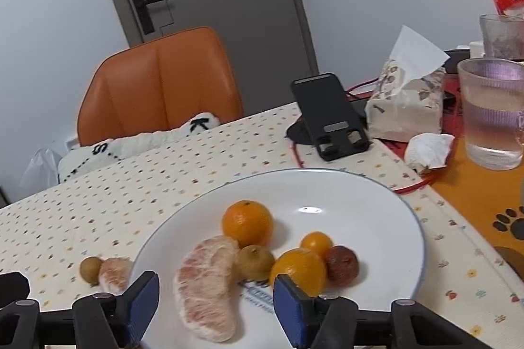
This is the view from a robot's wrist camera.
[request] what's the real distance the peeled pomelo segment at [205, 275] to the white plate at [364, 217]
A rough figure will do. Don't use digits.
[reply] five inches
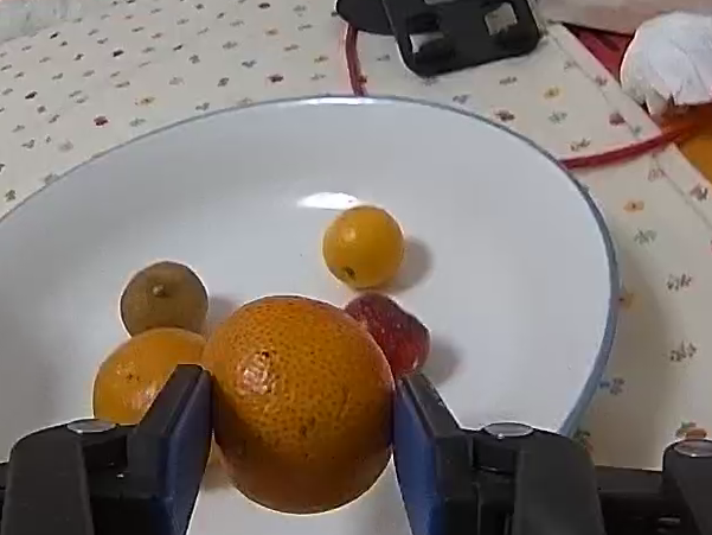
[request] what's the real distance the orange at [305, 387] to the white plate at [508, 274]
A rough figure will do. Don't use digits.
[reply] five inches
